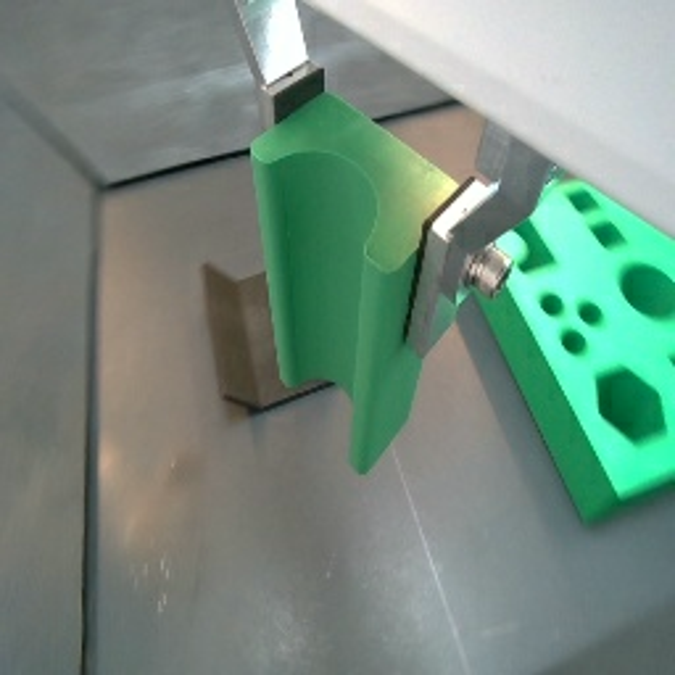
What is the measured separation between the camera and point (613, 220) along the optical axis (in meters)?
0.405

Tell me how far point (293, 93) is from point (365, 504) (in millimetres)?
255

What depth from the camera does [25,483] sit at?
302 mm

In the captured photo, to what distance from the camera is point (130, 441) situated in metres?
0.360

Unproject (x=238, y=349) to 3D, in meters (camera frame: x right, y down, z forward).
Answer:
(-0.084, 0.006, 0.379)

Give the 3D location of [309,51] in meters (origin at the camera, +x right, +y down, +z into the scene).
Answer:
(-0.026, -0.286, 0.542)

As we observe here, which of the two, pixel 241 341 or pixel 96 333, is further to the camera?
pixel 96 333

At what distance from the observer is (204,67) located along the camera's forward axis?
20.42 inches

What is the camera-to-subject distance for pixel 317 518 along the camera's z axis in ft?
1.077

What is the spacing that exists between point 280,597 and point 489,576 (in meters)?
0.155

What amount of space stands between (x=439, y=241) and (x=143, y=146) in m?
0.510

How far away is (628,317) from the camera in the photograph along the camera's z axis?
1.146ft

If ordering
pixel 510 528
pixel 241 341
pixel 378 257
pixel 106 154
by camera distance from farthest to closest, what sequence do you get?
pixel 106 154
pixel 241 341
pixel 510 528
pixel 378 257

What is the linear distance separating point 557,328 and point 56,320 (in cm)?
44.9

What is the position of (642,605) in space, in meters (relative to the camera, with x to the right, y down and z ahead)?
(0.226, 0.144, 0.296)

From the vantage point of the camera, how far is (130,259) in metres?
0.459

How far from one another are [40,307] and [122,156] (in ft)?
0.653

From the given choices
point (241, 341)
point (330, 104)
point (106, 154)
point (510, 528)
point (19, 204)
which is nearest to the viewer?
point (330, 104)

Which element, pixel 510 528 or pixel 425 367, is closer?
pixel 510 528

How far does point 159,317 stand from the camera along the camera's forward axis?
0.422 m

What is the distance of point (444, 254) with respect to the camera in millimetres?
107

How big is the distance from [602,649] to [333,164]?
1.018 ft
